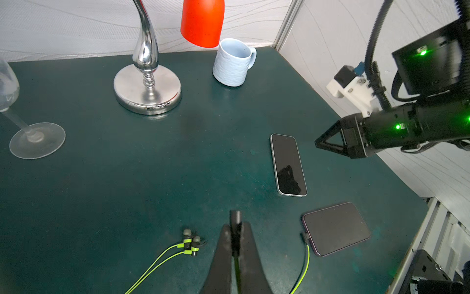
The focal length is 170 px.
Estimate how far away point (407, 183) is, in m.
0.521
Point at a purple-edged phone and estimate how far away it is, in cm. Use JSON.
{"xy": [336, 229], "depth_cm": 34.1}
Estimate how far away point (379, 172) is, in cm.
47.3
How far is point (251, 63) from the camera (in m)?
0.515
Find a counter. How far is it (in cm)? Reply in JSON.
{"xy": [152, 178], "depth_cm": 30.0}
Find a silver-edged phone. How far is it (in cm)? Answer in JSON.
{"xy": [288, 165], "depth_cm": 39.3}
